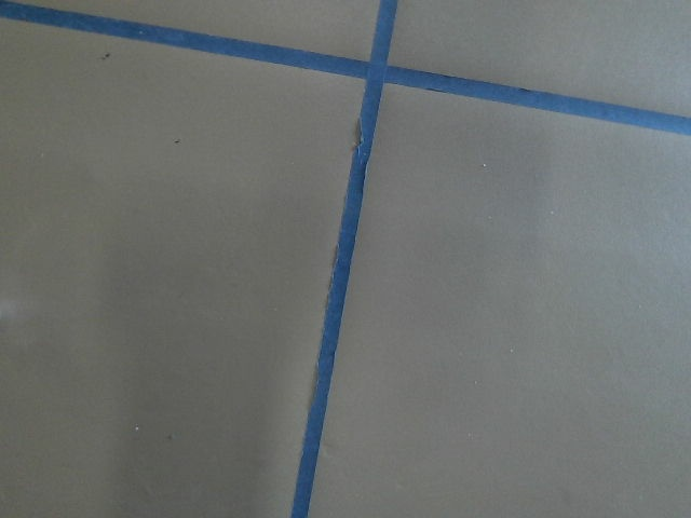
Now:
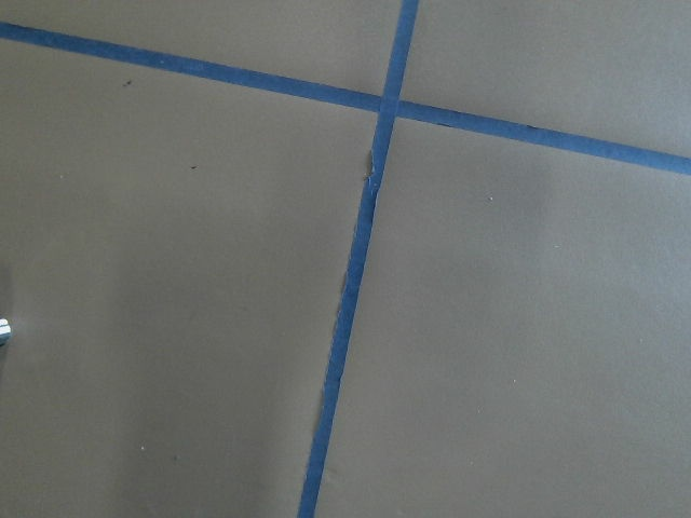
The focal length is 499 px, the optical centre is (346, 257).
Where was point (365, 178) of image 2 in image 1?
[354, 148]
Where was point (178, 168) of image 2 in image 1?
[161, 143]
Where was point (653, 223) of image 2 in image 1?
[652, 186]
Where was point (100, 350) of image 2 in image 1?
[90, 331]
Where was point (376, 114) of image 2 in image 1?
[363, 81]
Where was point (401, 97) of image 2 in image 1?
[389, 62]
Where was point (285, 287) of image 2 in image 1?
[275, 262]
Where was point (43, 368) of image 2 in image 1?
[33, 351]
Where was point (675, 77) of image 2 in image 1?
[673, 33]
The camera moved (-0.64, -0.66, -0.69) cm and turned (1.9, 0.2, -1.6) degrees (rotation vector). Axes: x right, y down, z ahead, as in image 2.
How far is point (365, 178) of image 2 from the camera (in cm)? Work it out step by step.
Same point in image 1: (354, 148)
Lens distortion: small
Without the rotation = (354, 148) rotated by (-1.9, -0.2, 1.6) degrees = (355, 165)
Shift in y = 165 - 178 = -13 px
Pixels from centre = 165 - 257 = -92 px
Depth = (focal length * move down - pixels from centre * move ahead) / shift = (499 * (-0.66) - (-92) * (-0.69)) / (-13) = (-329.34 - 63.48) / (-13) = -392.82 / (-13) = 30.2 cm
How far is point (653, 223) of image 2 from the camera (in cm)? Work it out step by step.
Same point in image 1: (652, 186)
Lens distortion: small
Without the rotation = (652, 186) rotated by (-1.9, -0.2, 1.6) degrees = (650, 211)
Shift in y = 211 - 223 = -12 px
Pixels from centre = 211 - 257 = -46 px
Depth = (focal length * move down - pixels from centre * move ahead) / shift = (499 * (-0.66) - (-46) * (-0.69)) / (-12) = (-329.34 - 31.74) / (-12) = -361.08 / (-12) = 30.1 cm
